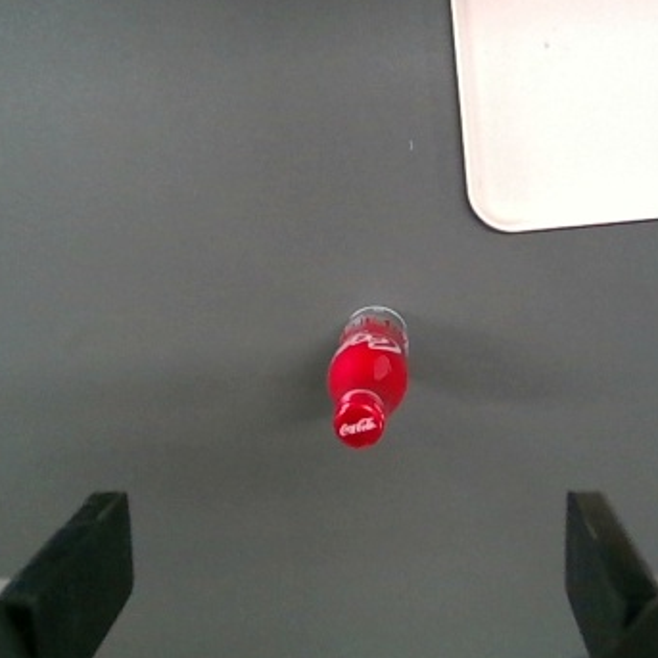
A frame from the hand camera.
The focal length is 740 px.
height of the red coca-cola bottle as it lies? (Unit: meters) 0.178 m
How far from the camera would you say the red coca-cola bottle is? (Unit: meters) 0.455 m
